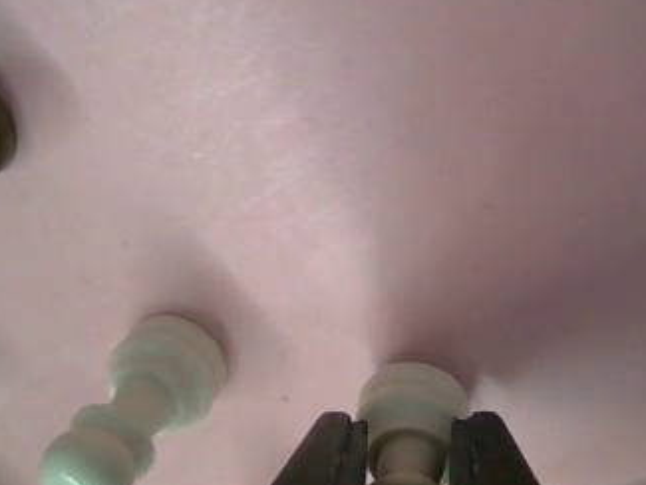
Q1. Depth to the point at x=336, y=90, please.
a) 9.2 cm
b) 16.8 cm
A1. a

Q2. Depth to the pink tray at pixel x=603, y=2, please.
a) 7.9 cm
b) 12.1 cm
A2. a

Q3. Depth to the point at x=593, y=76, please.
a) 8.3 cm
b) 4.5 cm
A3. a

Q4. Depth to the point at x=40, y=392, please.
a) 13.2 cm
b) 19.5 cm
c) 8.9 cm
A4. a

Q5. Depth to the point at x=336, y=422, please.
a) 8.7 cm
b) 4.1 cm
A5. a

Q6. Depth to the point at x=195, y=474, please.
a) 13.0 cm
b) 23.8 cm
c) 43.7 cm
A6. a

